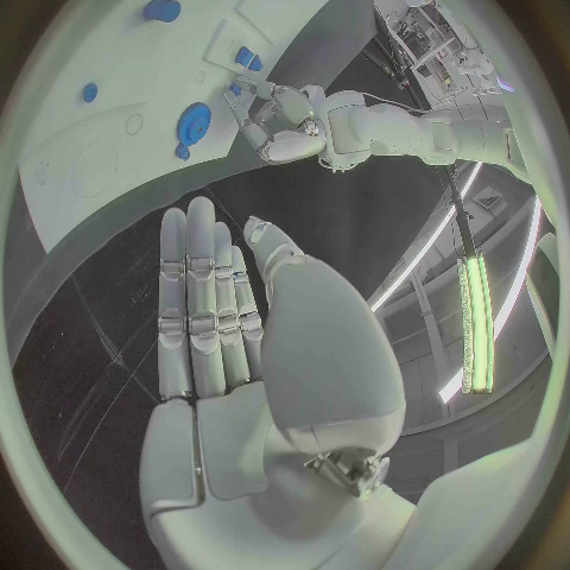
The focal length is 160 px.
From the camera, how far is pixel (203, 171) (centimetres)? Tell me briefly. The camera depth at pixel (203, 171) is 32.0 centimetres.
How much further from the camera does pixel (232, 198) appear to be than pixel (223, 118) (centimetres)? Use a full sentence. Pixel (232, 198) is farther from the camera than pixel (223, 118) by 78.4 centimetres.
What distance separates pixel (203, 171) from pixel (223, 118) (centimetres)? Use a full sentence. The vector from pixel (203, 171) to pixel (223, 118) has a length of 12.0 centimetres.
